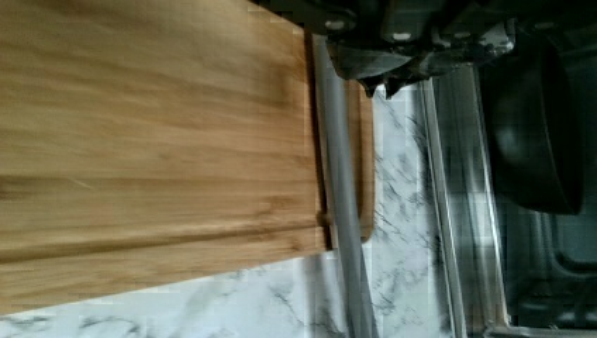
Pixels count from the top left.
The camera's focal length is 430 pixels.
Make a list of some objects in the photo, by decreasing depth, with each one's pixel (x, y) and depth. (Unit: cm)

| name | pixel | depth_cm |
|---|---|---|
| stainless steel sink | [513, 271] | 44.7 |
| black frying pan | [531, 116] | 35.5 |
| wooden cutting board | [149, 142] | 17.1 |

